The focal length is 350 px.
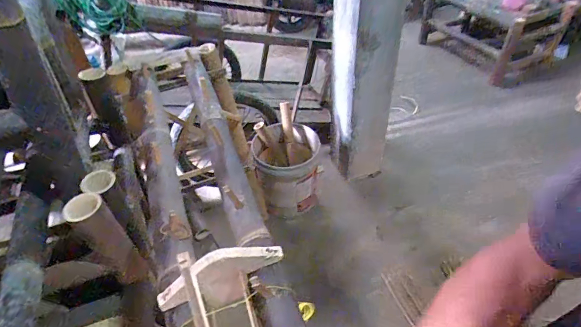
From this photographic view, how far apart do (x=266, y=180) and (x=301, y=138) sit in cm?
28.1

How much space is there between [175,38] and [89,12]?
345mm

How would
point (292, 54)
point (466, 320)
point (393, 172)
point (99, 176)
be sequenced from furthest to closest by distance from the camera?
point (292, 54)
point (393, 172)
point (99, 176)
point (466, 320)

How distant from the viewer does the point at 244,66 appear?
267.6 centimetres

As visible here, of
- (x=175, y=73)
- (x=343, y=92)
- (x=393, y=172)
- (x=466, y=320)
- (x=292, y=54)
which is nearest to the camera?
(x=466, y=320)

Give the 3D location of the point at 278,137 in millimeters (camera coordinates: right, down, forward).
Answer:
(-56, -121, 1656)

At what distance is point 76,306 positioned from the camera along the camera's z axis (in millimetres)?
894

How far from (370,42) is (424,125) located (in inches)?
35.70

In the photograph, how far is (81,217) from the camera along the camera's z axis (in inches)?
28.91

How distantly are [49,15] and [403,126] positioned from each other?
5.844 feet

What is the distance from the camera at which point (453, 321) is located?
0.336 m

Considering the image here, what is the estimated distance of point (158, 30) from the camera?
144.6 cm

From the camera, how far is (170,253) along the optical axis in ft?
1.958

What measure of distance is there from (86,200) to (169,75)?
53.4cm

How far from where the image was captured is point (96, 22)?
4.194 feet

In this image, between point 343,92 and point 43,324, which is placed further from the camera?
point 343,92

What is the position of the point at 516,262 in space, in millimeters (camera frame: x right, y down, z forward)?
(219, 96, 344)

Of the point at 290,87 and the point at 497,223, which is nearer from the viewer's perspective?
the point at 497,223

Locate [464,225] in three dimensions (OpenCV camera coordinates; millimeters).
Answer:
(856, 303, 1744)

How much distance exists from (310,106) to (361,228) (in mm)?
815

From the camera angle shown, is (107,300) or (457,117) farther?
(457,117)

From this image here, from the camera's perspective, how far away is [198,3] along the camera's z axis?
191.4cm

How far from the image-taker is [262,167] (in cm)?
151.4
